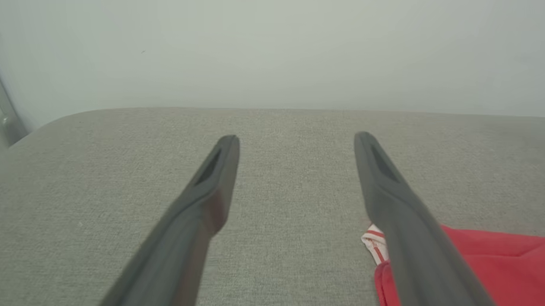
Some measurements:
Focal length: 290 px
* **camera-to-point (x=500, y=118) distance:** 46.8cm.
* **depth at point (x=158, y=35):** 62.9cm.
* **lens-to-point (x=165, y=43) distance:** 63.9cm.
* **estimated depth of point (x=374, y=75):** 63.9cm.
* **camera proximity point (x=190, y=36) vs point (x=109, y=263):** Point (x=109, y=263).
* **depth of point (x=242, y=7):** 57.8cm.
